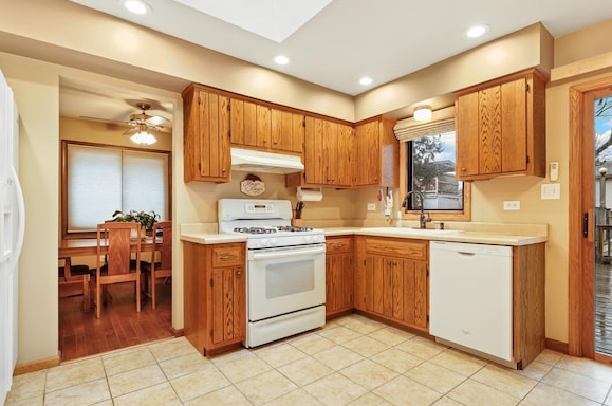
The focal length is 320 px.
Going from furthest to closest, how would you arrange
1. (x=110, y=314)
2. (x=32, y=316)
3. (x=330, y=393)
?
(x=110, y=314) > (x=32, y=316) > (x=330, y=393)

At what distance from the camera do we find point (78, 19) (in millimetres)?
2303

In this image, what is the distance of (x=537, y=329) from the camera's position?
2.44 meters

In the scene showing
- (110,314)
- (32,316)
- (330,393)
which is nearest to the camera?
(330,393)

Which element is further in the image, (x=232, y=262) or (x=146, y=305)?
(x=146, y=305)

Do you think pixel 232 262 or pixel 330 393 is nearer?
pixel 330 393

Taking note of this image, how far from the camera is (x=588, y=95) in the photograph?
2442 mm

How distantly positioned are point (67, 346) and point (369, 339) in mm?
2584

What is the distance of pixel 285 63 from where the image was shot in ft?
10.4

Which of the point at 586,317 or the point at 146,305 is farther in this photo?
the point at 146,305

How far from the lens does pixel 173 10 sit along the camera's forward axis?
2309mm

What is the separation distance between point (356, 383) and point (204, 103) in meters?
2.56

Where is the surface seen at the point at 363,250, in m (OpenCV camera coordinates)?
(0.61, 0.50, 3.39)

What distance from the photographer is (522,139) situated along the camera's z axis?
2490 mm

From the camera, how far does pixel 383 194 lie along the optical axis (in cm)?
396

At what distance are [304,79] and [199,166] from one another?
1.57 m

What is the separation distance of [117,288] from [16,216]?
340 cm

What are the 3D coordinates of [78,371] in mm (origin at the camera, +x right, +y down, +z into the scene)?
(-1625, 1209, 2329)

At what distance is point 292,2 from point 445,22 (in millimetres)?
1190

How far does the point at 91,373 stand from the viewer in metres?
2.30

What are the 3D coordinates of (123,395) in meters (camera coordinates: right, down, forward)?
(-1.14, 1.21, 2.02)

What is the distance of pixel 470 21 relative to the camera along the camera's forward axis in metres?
2.40

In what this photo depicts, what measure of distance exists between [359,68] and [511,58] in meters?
1.34
